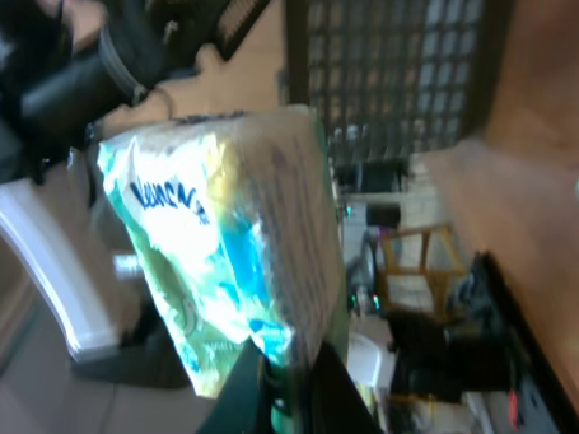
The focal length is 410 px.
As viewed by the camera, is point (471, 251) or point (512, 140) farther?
point (471, 251)

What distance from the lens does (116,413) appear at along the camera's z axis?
3524mm

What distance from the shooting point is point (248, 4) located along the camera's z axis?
15.45 inches

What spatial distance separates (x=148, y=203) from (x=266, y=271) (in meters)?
0.030

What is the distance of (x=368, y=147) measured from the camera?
54.3cm

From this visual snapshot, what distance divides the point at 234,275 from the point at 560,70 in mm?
423

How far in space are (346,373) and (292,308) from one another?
1.5cm

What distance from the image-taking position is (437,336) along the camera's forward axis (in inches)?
19.26

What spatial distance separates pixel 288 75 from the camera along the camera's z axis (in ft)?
1.586

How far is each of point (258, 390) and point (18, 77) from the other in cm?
37.8

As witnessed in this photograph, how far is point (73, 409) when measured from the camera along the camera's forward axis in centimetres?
351.9

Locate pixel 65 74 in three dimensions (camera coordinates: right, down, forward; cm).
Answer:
(-18.2, -11.6, 33.8)

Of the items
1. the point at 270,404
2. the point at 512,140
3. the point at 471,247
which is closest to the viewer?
the point at 270,404

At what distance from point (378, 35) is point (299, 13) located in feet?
0.310

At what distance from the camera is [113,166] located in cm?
8.8

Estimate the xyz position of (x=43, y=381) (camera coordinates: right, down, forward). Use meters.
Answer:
(-1.980, 1.325, 3.392)

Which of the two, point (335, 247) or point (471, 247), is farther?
point (471, 247)

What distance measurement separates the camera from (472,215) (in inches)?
22.35

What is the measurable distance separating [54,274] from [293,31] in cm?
35.7

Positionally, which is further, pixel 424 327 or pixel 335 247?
pixel 424 327

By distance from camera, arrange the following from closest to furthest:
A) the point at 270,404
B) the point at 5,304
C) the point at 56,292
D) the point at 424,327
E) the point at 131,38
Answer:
the point at 270,404
the point at 131,38
the point at 56,292
the point at 424,327
the point at 5,304

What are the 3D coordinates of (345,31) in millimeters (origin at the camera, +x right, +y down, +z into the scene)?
(64, -211, 463)

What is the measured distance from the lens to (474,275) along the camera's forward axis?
52.9 cm
